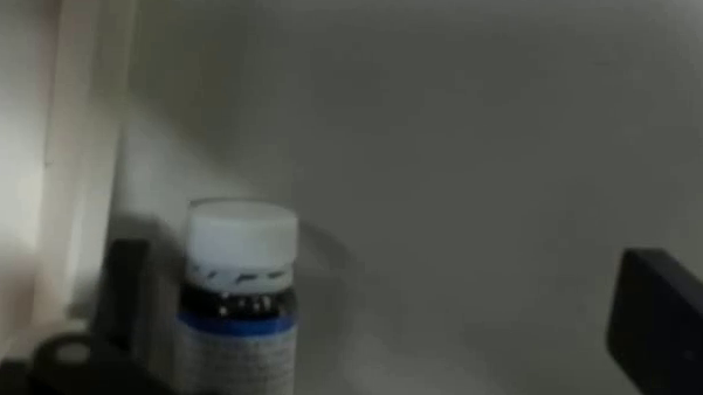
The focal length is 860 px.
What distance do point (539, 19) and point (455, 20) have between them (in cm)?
2.3

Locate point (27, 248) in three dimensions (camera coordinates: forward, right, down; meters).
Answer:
(0.160, -0.063, 0.010)

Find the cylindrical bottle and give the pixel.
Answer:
[238,318]

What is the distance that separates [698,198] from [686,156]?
14 millimetres

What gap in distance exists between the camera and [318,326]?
198 mm

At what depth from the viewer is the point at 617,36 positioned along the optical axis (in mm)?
221

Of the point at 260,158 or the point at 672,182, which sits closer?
the point at 260,158

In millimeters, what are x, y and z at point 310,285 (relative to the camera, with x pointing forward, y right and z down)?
(195, -10, 20)

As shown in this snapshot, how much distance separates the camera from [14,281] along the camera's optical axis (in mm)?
160

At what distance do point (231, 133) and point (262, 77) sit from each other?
1.3 centimetres

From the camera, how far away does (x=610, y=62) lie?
0.222m

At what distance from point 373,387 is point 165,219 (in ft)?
0.227

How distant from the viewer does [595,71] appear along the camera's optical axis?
22.1cm

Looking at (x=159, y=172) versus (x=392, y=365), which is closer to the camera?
(x=159, y=172)

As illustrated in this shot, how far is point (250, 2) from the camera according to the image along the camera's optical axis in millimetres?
173

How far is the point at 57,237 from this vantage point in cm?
15.2

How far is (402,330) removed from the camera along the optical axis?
0.210 m

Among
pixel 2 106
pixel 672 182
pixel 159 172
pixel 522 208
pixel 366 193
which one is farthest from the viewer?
pixel 672 182
